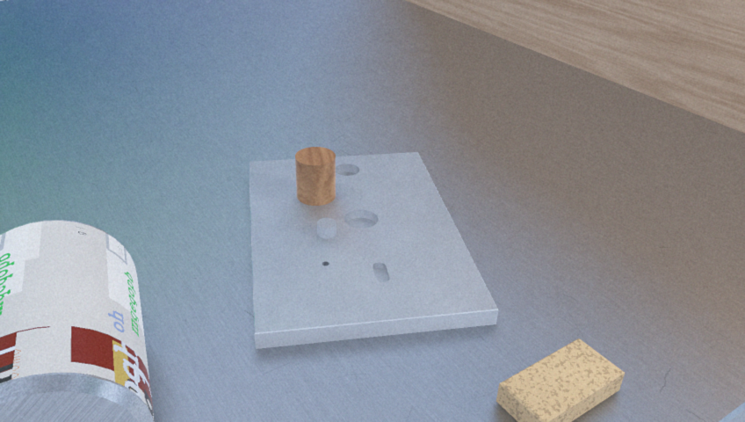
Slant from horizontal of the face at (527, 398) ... 1 deg
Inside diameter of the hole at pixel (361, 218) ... 2 cm
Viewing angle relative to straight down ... 58 deg
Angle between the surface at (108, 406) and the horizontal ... 90 deg
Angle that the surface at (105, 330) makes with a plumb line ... 48 deg
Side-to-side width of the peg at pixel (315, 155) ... 3 cm
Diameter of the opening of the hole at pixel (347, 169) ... 2 cm
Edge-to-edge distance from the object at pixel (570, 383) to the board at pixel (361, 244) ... 4 cm
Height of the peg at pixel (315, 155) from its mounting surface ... 3 cm
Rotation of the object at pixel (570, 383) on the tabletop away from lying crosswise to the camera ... 35 deg
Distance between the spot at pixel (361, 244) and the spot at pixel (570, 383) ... 15 cm
